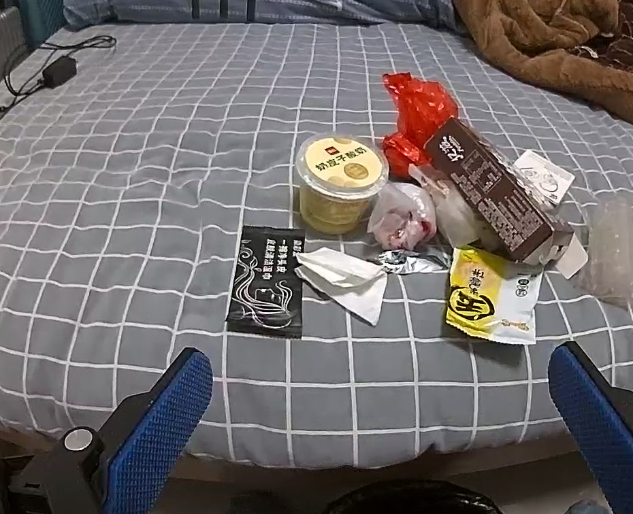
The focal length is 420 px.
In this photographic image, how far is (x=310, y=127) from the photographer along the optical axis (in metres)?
0.53

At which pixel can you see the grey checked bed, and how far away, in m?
[76,200], 0.418 m

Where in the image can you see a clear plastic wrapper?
[610, 248]

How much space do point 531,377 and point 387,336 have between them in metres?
0.13

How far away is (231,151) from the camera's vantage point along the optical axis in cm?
48.8

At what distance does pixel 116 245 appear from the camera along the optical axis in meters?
0.38

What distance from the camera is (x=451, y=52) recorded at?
0.78 metres

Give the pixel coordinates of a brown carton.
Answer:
(498, 200)

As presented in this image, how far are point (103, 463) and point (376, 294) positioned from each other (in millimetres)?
294

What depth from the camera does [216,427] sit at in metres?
0.30

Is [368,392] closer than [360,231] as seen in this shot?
Yes

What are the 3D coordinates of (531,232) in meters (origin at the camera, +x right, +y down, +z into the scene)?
(0.179, -0.020, 0.318)

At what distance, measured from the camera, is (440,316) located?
335 mm

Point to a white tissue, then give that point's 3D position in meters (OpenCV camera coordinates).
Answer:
[345, 279], at (0.023, 0.018, 0.342)

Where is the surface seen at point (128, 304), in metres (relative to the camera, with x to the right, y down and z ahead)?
(-0.167, 0.042, 0.341)

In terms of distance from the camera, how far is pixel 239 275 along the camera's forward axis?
0.36 metres

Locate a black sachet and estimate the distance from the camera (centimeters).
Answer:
(265, 292), 34.6 centimeters

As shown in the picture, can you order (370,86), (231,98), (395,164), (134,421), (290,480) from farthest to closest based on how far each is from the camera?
1. (370,86)
2. (231,98)
3. (290,480)
4. (395,164)
5. (134,421)

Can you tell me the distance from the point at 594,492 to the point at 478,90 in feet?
2.80

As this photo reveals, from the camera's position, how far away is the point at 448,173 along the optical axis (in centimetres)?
37.5

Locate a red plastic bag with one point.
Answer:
(420, 112)

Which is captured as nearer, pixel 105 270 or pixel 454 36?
pixel 105 270

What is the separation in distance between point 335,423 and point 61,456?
0.25m
